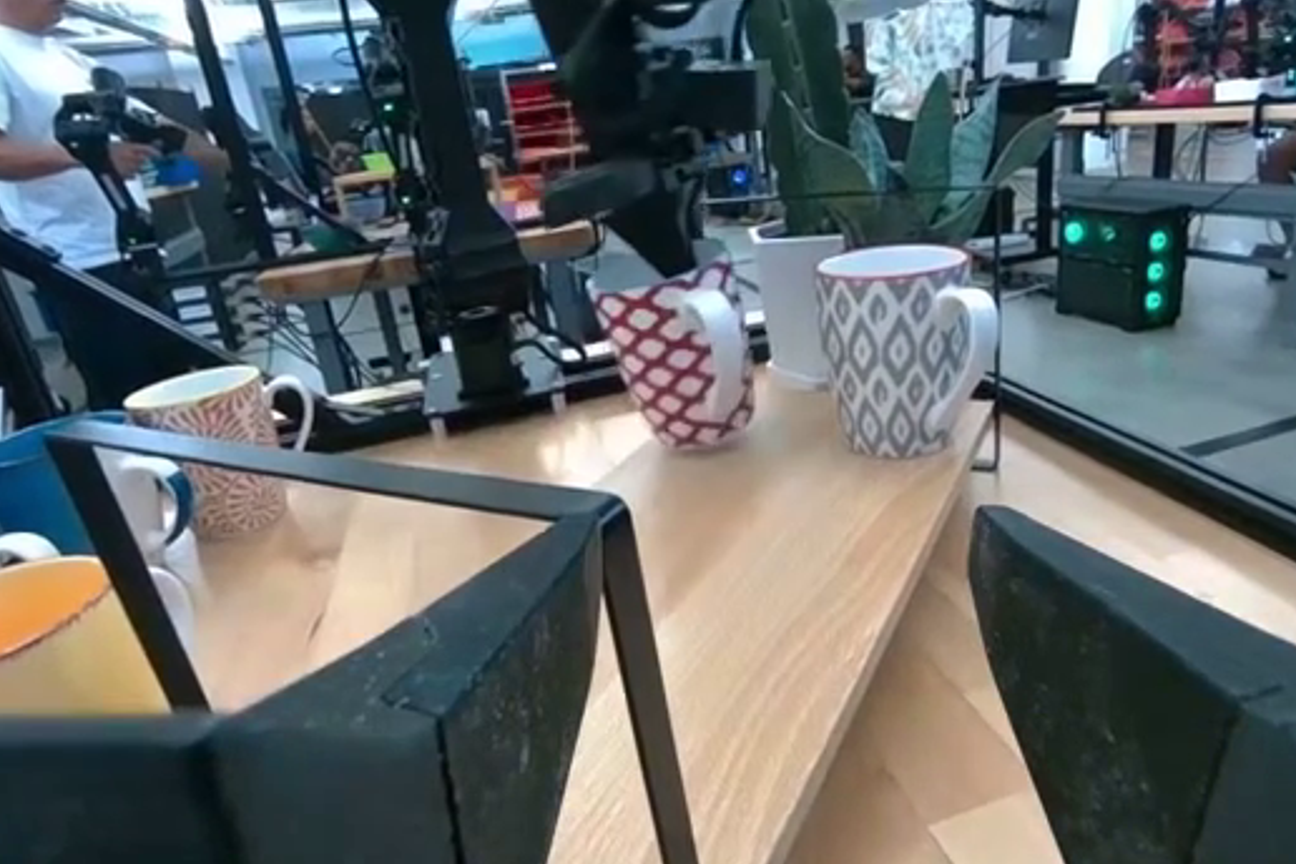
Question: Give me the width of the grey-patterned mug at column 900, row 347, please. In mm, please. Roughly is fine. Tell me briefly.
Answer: It's about 86 mm across.

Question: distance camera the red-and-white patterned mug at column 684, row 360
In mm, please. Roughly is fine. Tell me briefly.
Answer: I'd say 474 mm.

